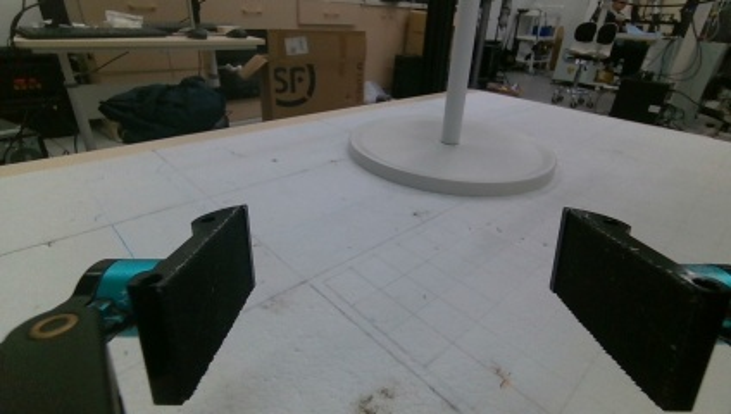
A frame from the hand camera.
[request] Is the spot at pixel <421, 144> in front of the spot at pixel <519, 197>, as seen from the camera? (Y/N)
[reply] N
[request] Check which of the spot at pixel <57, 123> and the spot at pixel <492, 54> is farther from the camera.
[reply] the spot at pixel <492, 54>
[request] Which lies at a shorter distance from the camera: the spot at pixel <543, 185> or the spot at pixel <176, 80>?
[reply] the spot at pixel <543, 185>
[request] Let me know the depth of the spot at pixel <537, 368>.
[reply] 16.4 cm
